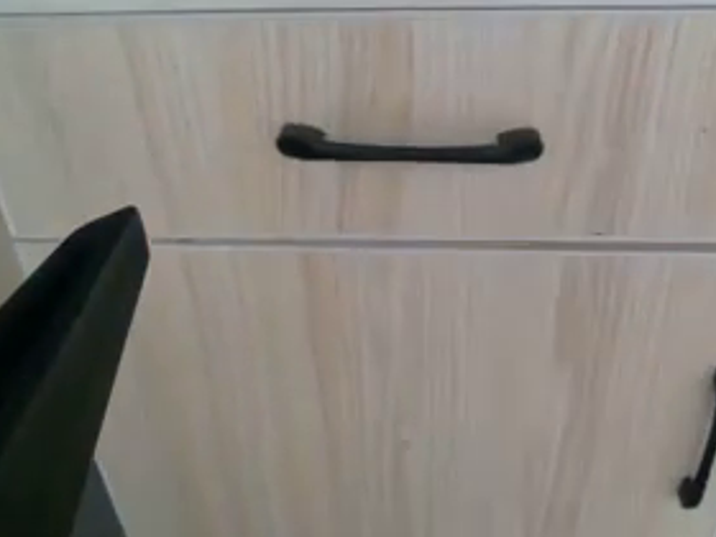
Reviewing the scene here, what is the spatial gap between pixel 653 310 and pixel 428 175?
0.535 ft

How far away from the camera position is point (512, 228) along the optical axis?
0.451m

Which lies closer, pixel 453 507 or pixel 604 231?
pixel 604 231

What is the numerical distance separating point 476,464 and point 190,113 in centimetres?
30.8

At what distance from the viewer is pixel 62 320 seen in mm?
97

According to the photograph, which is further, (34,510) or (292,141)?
(292,141)

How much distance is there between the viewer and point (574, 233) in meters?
0.451

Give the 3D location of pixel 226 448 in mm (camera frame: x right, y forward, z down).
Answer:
(-88, 575, 122)

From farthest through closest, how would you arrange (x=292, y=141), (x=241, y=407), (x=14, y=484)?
(x=241, y=407) → (x=292, y=141) → (x=14, y=484)

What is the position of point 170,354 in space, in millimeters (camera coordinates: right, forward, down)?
(-115, 526, 53)

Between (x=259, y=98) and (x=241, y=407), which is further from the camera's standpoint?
(x=241, y=407)

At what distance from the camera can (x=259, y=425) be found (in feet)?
1.837

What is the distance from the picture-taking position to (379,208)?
1.467 ft

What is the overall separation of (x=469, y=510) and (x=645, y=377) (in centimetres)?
17.1

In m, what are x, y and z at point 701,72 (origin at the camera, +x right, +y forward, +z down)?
(0.162, 0.387, -0.092)

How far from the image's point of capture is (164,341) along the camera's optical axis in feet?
1.704

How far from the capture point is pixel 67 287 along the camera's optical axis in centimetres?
10.2

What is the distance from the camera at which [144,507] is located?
24.33 inches

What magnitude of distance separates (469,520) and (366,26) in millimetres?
384

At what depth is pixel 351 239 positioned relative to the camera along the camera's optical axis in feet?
1.516

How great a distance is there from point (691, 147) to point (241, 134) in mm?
225

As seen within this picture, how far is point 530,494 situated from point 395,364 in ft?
0.525

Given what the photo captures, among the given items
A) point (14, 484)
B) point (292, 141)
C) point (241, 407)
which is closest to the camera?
point (14, 484)
